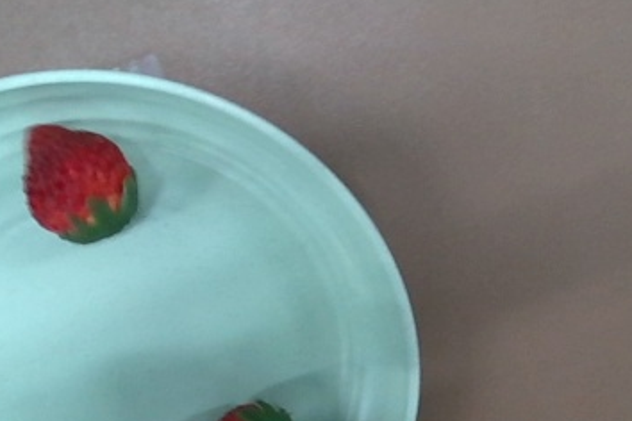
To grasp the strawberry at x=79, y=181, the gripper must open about 3 centimetres.
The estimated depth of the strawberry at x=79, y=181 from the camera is 20 centimetres.
